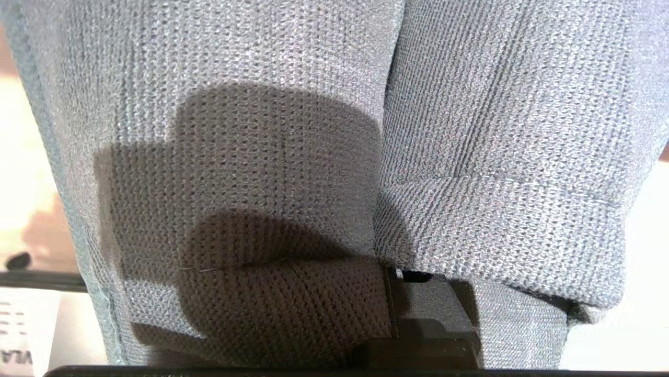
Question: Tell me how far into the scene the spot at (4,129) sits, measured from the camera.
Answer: approx. 59.9 cm

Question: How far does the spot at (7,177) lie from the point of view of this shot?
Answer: approx. 59.1 cm

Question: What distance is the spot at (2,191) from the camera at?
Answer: approx. 58.8 cm

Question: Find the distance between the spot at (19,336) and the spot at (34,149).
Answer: approx. 40.2 cm

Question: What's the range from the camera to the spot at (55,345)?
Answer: approx. 34.5 cm

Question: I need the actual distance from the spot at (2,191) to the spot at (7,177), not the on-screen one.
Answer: approx. 2.6 cm

